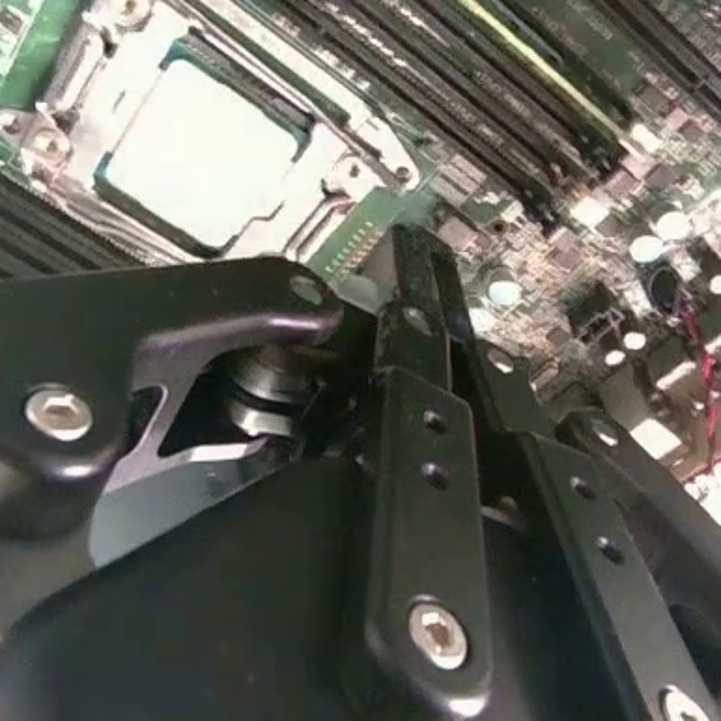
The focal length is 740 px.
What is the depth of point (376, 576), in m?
0.066
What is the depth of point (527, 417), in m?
0.111
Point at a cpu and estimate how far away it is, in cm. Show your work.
Pixel: (206, 155)
Edge pixels: (138, 116), (276, 205)
Apparent size = √((276 − 138)² + (205 − 116)²) = 164 px
Actual size ≈ 4.4 cm
Depth = focal length × actual size / apparent size = 740 × 4.4 / 164 = 19.9 cm
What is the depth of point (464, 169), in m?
0.209
